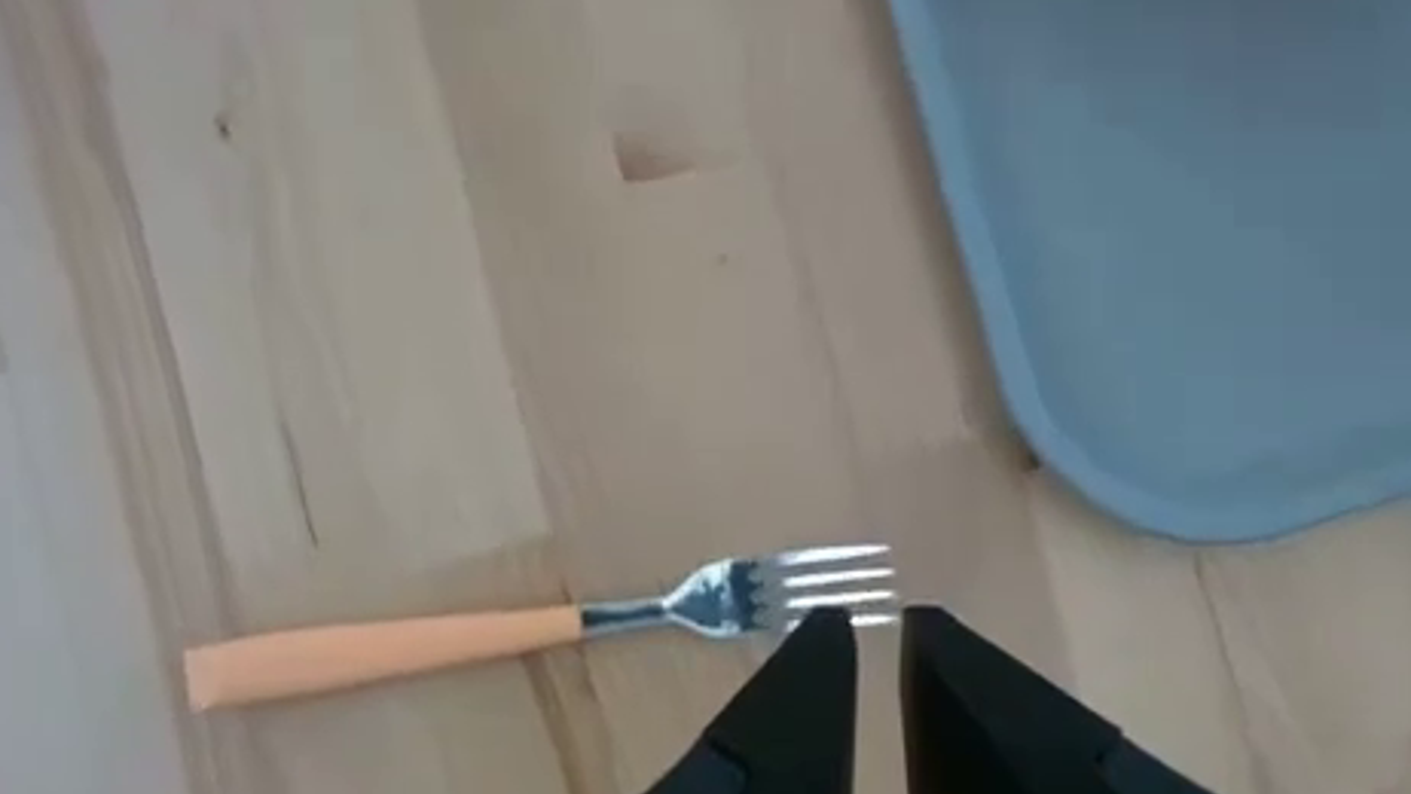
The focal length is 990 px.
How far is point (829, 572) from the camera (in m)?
0.297
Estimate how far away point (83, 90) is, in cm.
28.9
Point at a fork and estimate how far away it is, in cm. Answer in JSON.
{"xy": [737, 597], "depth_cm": 29.4}
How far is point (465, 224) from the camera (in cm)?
29.5
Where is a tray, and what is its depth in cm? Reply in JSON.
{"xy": [1339, 282], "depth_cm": 31.2}
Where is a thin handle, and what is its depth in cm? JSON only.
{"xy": [322, 658], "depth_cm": 27.8}
